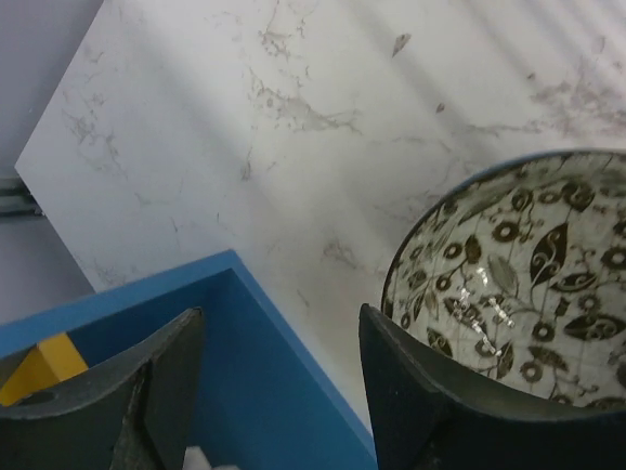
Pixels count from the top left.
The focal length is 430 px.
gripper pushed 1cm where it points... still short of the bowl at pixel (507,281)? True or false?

True.

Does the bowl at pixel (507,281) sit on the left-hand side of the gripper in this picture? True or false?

False.

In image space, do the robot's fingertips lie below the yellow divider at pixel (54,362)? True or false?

False.

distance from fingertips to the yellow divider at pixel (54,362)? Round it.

My estimate: 9cm.

